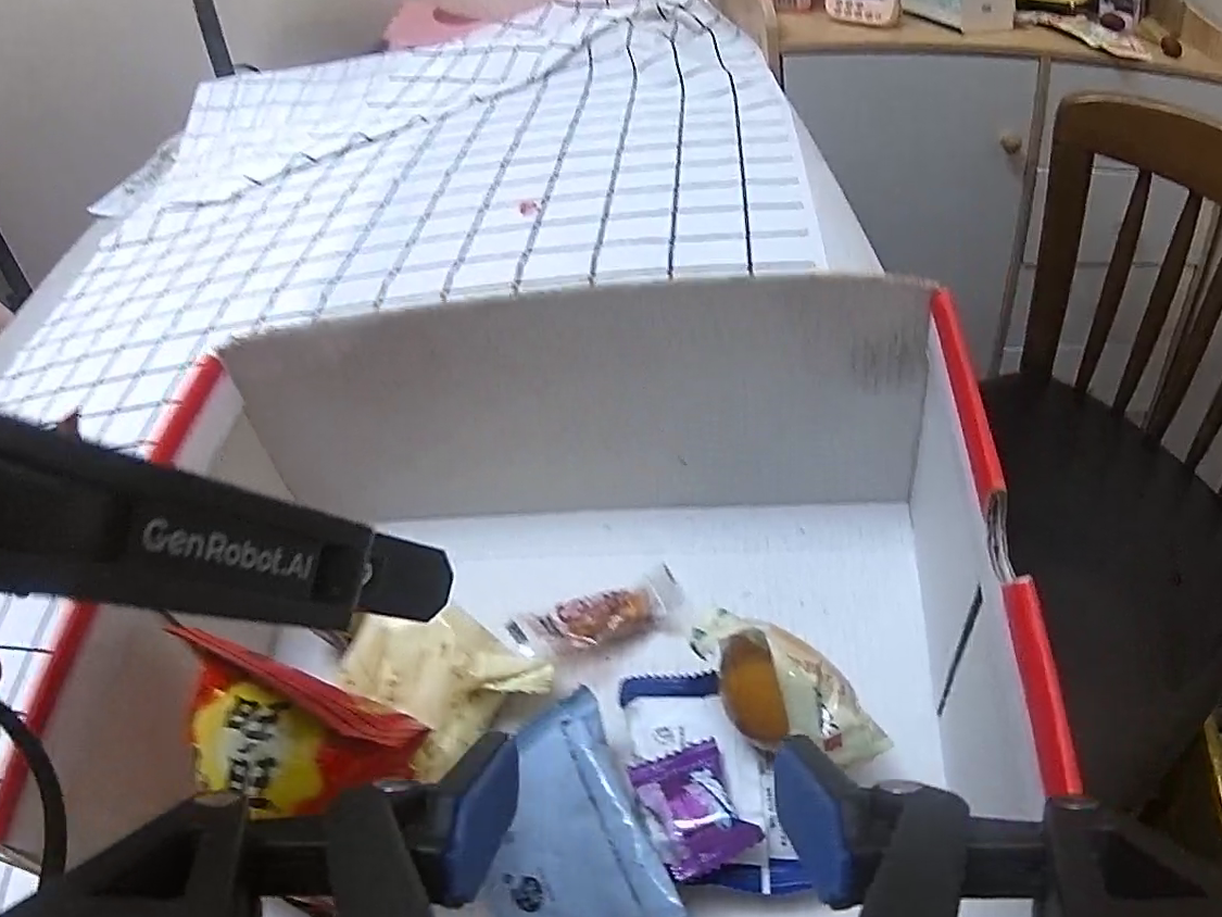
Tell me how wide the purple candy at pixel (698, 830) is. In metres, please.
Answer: It measures about 0.025 m.
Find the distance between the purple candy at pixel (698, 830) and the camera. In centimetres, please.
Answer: 22.8 cm, roughly.
